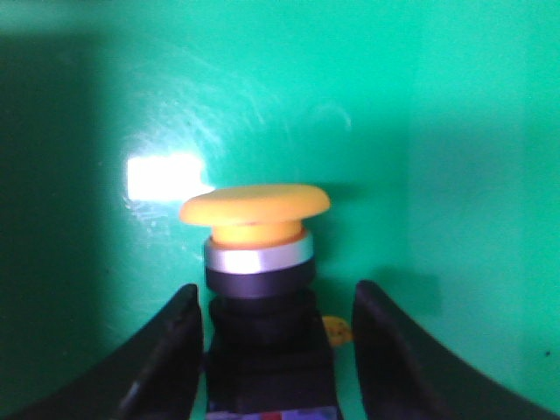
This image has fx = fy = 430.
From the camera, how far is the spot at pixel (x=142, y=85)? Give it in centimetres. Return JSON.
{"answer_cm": 13.3}
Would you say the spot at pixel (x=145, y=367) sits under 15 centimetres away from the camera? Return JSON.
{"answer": true}
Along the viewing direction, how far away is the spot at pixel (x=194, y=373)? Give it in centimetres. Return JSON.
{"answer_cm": 7.3}
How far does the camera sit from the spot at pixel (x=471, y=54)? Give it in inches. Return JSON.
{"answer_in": 5.4}
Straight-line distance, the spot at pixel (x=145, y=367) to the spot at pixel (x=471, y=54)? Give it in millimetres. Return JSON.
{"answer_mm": 129}
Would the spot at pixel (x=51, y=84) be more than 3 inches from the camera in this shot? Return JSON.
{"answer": true}
